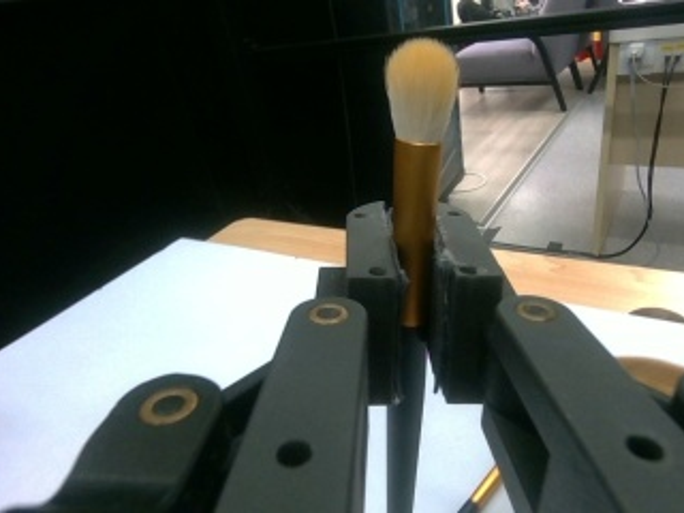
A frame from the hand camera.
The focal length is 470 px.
The camera is separated from the brush at pixel x=417, y=150 by 3.7 inches.
Relative to the camera, the spot at x=5, y=328 sits at a depth of 42.4 inches.
The distance between the lens and the spot at x=120, y=317 is 19.3 inches.
The spot at x=680, y=33 appears at a camera distance of 43.4 inches.
